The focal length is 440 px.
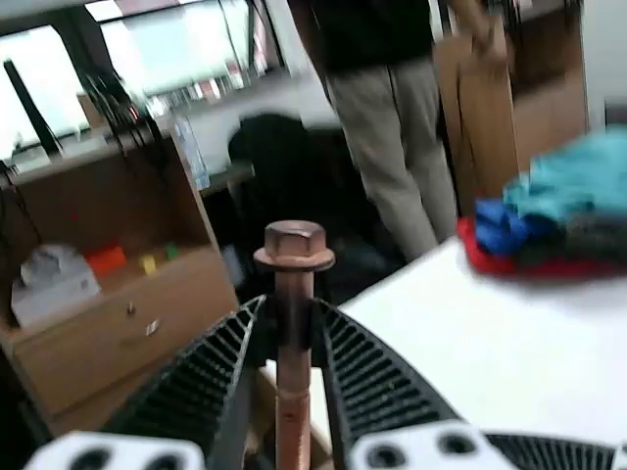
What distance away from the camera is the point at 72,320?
1094 mm

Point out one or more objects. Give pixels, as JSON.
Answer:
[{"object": "copper bolt", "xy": [292, 324]}]

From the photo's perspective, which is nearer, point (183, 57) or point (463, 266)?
point (463, 266)

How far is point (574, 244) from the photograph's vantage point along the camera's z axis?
0.444 meters

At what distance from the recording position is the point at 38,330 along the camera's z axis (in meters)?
1.065

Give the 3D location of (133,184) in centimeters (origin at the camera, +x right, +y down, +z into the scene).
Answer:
(-56.9, -15.9, 139.9)

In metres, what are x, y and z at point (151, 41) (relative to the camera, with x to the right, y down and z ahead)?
(-0.793, -0.943, 2.164)

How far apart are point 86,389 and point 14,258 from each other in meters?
0.440

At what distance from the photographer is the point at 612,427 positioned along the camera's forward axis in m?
0.302

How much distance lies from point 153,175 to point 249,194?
81.7 cm

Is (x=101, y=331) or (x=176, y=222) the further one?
(x=176, y=222)

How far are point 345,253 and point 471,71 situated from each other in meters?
1.308

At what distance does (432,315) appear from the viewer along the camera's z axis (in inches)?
19.11

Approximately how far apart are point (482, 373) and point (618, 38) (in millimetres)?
2782

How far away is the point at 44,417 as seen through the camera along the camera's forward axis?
1.107 metres

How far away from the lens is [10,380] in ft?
4.923

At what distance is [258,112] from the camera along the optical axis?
7.530 ft

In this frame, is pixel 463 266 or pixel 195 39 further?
pixel 195 39
